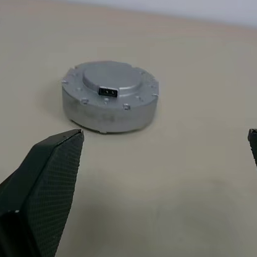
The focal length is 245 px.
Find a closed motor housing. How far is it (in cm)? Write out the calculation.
Position in the image: (110, 96)
Edge pixels: (62, 96), (158, 96)
Apparent size = 158 - 62 = 96 px
Actual size ≈ 7.8 cm
Depth = focal length * actual size / apparent size = 245 * 7.8 / 96 = 19.9 cm
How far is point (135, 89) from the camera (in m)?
0.20
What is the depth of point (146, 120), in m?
0.21
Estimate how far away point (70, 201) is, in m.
0.08
